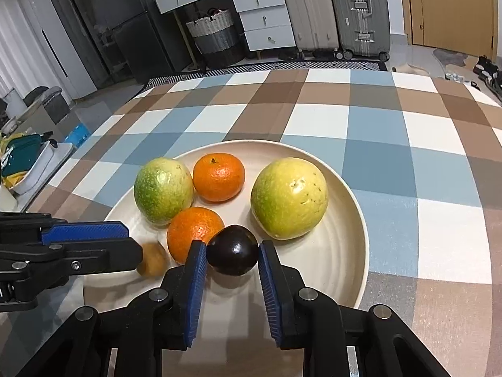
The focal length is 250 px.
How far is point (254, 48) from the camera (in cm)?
192.8
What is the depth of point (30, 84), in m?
2.529
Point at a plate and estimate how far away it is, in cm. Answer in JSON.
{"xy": [234, 361], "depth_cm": 11.8}
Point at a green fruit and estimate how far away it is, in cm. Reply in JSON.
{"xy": [290, 189], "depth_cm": 14.3}
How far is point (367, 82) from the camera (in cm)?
29.0
